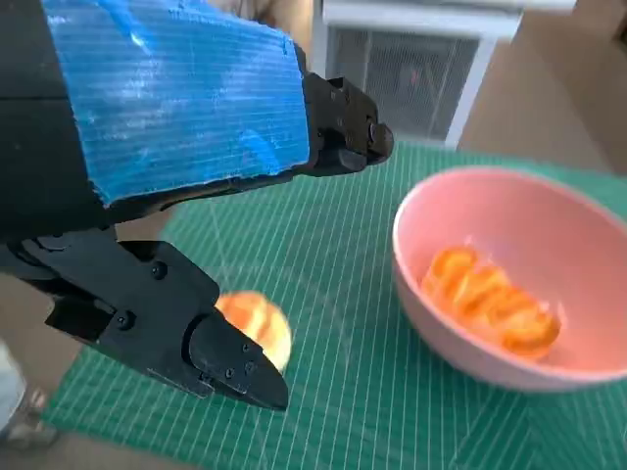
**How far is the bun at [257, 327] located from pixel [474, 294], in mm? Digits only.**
173

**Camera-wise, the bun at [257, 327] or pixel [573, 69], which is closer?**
bun at [257, 327]

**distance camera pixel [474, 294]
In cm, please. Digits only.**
30.5

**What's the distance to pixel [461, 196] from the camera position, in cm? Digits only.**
34.1

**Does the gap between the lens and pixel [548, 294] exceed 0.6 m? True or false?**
False.

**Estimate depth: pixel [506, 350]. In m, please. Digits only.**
0.283

